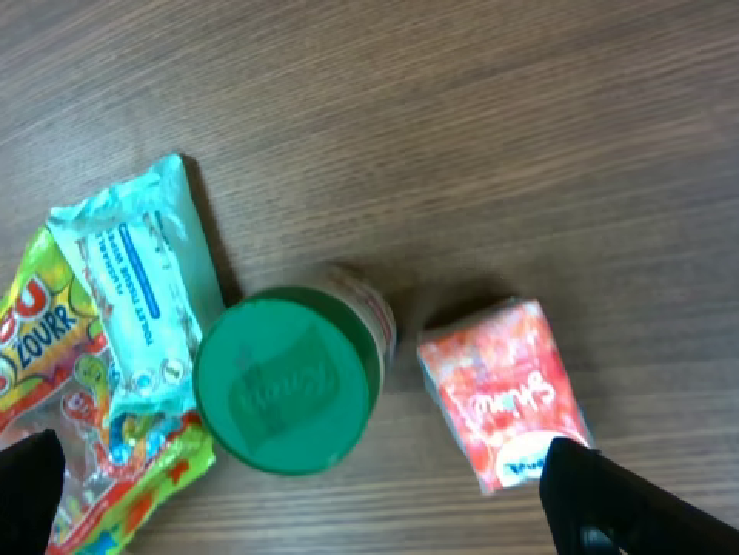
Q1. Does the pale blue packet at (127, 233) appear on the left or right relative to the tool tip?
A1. left

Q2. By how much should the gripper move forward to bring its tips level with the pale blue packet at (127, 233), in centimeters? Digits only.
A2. 16

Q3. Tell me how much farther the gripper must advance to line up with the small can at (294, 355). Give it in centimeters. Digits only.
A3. 7

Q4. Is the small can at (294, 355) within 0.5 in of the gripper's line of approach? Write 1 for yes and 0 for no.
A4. 0

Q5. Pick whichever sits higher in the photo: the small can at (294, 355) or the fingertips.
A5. the small can at (294, 355)

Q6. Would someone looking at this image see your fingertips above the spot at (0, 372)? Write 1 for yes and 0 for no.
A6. 0

